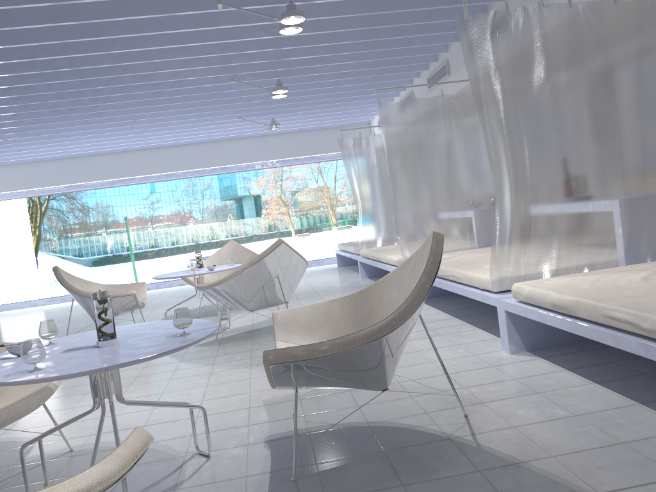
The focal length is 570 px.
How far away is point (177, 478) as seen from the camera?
2.06 m

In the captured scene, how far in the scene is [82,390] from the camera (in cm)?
355

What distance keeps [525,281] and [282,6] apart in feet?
9.60

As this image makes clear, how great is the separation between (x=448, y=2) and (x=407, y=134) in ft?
3.85

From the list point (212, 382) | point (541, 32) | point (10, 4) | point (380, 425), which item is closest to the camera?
point (380, 425)

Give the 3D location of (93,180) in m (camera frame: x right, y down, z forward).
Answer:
(-4.01, -1.13, 9.74)

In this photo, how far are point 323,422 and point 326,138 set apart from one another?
27.0ft

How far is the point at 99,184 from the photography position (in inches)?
389

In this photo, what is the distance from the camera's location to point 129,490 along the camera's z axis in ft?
6.63

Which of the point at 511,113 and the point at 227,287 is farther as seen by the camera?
the point at 227,287

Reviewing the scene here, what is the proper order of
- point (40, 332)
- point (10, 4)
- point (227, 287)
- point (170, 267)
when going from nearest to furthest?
1. point (40, 332)
2. point (10, 4)
3. point (227, 287)
4. point (170, 267)

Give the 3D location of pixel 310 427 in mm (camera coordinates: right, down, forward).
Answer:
(-74, 767, 2399)

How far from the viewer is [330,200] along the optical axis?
12048 millimetres

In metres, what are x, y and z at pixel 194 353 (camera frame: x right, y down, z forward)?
(-0.99, 0.80, 4.19)

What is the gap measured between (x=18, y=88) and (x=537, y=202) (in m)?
5.02

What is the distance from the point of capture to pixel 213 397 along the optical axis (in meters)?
3.02

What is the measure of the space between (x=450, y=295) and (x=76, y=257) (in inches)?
344

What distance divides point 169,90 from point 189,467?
204 inches

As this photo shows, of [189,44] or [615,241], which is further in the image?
[189,44]

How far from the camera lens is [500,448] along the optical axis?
196cm

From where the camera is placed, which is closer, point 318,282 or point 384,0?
point 384,0

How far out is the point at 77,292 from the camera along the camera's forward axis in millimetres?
4848

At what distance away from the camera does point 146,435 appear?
4.03 feet
